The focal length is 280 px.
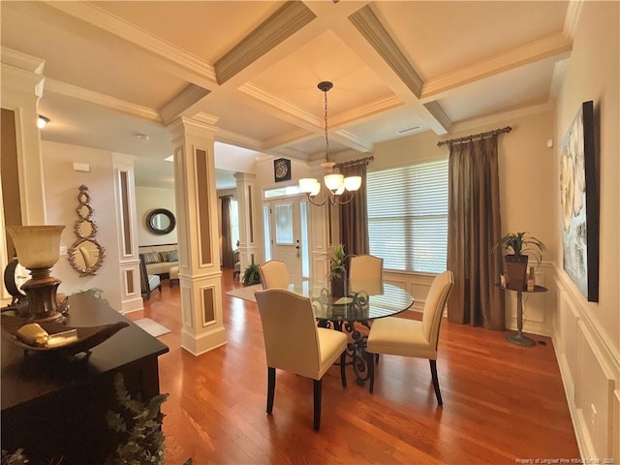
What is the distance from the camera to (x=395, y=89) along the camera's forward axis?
231 centimetres

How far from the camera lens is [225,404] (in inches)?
84.3

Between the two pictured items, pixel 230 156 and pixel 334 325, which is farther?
pixel 230 156

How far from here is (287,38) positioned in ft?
5.39

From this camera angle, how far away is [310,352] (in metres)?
1.87

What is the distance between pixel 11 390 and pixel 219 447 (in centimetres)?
132

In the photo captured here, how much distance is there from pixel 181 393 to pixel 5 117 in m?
2.35

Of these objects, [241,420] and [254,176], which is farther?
[254,176]

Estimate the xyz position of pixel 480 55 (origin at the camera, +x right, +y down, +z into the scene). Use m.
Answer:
(1.31, -1.36, 2.12)

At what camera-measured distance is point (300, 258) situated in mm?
6094

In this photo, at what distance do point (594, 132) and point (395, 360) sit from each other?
91.0 inches

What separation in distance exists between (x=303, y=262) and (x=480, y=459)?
463 centimetres

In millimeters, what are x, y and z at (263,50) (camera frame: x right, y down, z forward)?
(-299, -1158, 1753)

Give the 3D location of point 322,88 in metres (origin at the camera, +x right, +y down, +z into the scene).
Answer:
(0.11, -1.31, 2.51)

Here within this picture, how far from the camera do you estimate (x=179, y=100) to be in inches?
102

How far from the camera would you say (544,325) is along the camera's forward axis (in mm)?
3160

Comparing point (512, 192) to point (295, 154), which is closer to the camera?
point (512, 192)

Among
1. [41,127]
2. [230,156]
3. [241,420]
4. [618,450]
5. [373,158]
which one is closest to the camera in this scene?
[618,450]

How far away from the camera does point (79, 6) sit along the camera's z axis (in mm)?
1457

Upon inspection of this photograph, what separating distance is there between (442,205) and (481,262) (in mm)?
918

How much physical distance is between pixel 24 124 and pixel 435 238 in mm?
4357

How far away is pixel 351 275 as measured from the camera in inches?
139

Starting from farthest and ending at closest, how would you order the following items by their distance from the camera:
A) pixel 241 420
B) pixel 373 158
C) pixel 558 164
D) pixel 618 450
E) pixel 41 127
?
pixel 373 158, pixel 41 127, pixel 558 164, pixel 241 420, pixel 618 450
